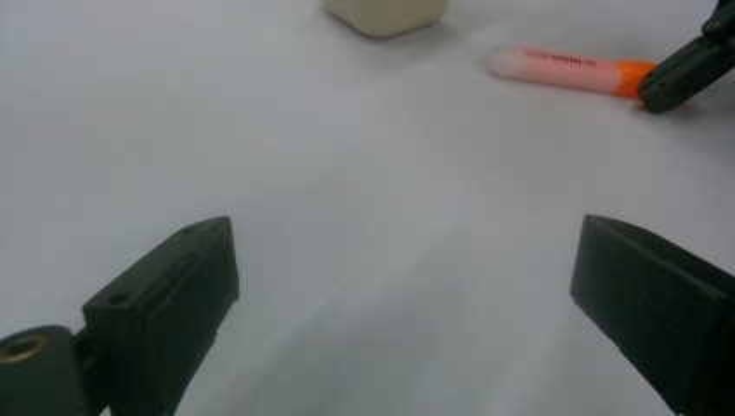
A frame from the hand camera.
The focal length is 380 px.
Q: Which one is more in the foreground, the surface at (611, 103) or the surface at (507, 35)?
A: the surface at (611, 103)
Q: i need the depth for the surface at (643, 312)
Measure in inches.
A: 2.9 inches
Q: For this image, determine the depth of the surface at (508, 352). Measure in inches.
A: 5.3 inches
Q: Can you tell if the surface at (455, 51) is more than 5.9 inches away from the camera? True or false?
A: true
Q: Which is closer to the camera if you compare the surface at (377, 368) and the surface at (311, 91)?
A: the surface at (377, 368)
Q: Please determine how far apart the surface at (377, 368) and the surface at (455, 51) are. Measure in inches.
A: 8.8 inches
